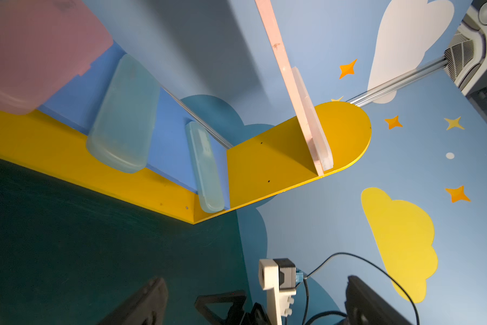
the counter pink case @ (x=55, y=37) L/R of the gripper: Left
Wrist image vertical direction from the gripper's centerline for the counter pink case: Up
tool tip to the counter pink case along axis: 20.9 centimetres
